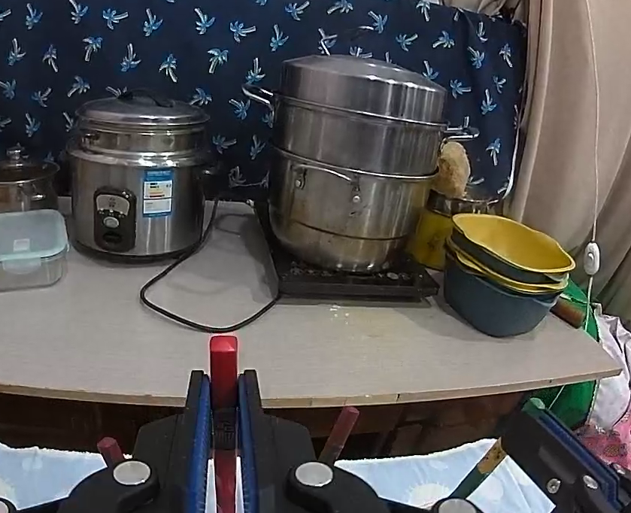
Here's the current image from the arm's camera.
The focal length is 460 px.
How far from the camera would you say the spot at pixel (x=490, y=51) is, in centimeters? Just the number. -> 98.1
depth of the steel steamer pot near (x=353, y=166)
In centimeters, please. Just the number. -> 66.3
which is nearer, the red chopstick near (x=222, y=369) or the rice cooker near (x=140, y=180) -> red chopstick
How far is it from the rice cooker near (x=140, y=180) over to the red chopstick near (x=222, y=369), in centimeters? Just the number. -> 62.7
